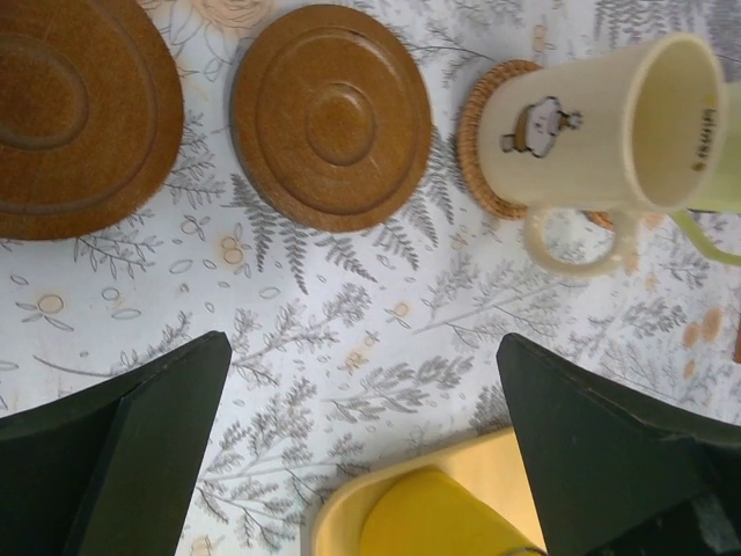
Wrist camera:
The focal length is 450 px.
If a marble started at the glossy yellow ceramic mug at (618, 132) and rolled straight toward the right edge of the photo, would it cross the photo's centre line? No.
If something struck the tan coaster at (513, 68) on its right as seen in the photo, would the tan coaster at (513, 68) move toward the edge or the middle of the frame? The middle.
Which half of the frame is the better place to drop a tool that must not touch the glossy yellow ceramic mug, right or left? Left.
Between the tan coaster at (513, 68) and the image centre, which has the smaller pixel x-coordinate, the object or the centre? The centre.
